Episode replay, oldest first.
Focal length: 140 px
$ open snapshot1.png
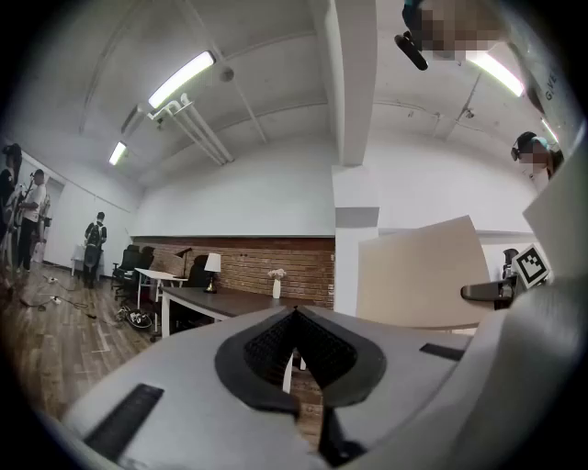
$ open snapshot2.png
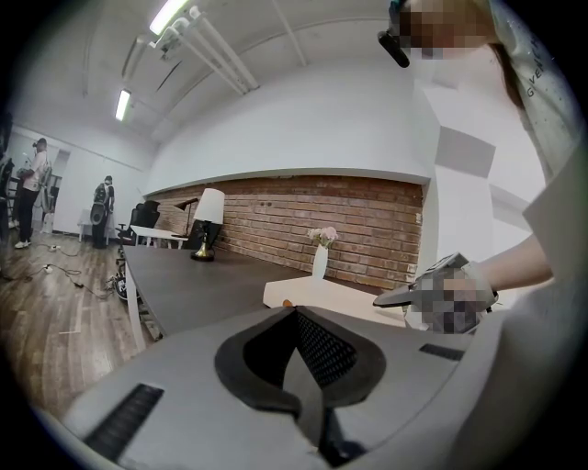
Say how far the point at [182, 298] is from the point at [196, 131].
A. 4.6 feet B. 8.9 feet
B
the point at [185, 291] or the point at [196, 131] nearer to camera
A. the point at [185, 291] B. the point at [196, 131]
A
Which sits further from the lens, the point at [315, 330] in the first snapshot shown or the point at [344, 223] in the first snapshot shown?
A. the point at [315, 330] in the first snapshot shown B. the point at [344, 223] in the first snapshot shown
B
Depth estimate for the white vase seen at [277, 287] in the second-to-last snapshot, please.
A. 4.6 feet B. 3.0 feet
A
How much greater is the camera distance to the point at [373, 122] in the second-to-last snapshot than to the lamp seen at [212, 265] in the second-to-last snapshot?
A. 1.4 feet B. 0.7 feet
A
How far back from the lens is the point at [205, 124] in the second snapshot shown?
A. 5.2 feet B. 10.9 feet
A
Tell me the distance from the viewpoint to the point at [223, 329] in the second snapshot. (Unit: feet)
0.2 feet.
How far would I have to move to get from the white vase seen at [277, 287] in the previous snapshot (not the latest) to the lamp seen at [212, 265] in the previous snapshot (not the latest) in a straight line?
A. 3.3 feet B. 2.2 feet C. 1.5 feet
B
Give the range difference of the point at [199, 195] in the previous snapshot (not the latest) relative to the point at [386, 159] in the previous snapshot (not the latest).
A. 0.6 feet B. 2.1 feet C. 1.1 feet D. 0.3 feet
B
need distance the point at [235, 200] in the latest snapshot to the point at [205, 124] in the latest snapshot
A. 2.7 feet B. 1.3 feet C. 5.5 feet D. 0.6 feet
C
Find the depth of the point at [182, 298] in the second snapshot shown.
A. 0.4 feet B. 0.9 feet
B
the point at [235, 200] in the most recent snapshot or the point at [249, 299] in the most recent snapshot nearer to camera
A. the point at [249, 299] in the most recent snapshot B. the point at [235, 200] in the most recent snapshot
A
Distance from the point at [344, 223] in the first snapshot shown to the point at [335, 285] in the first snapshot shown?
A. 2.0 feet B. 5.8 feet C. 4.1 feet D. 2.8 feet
A
